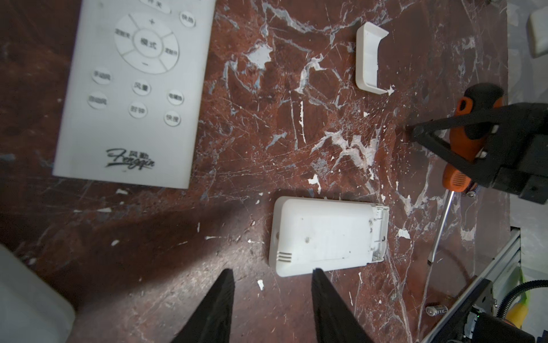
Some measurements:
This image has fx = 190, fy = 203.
[INFO] sensor-to-marble tabletop at pixel <266, 133> distance: 14.4 cm.
[INFO] far object the orange-handled screwdriver at pixel <457, 178> vs the white remote control at pixel <326, 235>: The orange-handled screwdriver.
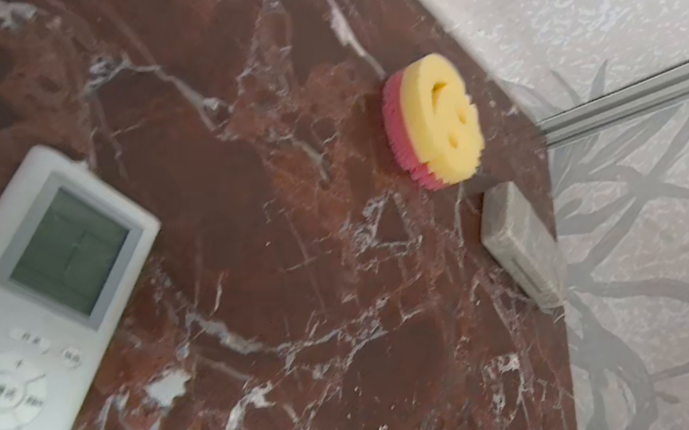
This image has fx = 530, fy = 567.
[INFO] sensor-to-spot at <259, 310> distance: 31.9 cm.
[INFO] far object the spot at <342, 388> vs the spot at <360, 60>: The spot at <360, 60>.
